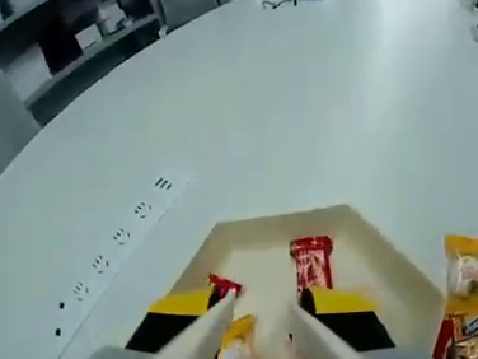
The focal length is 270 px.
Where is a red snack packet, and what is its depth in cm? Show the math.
Pixel: (309, 251)
Endpoints: (295, 263), (329, 261)
Size in the image = sqrt((329 - 295)^2 + (263 - 261)^2) = 34 px
Actual size: about 2.6 cm
Distance from the camera = focal length * actual size / size in the image = 270 * 2.6 / 34 = 20.6 cm
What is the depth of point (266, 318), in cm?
18.2
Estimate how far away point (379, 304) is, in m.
0.170
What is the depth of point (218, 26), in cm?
80.0
